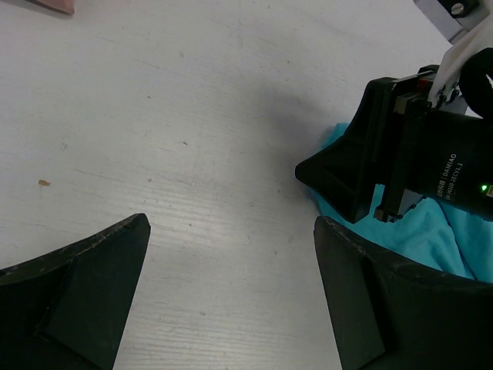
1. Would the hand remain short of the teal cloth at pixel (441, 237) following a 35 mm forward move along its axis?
yes
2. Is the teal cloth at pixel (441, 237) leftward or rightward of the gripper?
right
